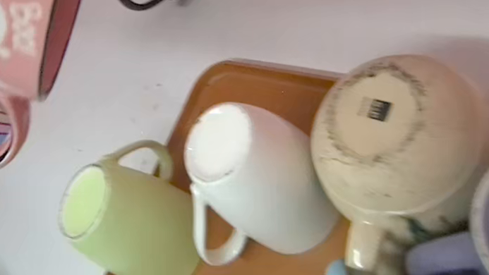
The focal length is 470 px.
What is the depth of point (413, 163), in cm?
24.4
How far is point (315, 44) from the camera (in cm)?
43.0
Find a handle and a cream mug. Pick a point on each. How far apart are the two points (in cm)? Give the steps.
Handle: pixel (219, 256), depth ≈ 36.5 cm
Cream mug: pixel (252, 180), depth ≈ 29.4 cm
Offset in the image plane ≈ 6.9 cm
Depth offset = 36.5 - 29.4 = 7.1 cm
Distance = √(offset in the image plane² + depth offset²) = √(6.9² + 7.1²) = 9.9 cm
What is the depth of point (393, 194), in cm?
25.0
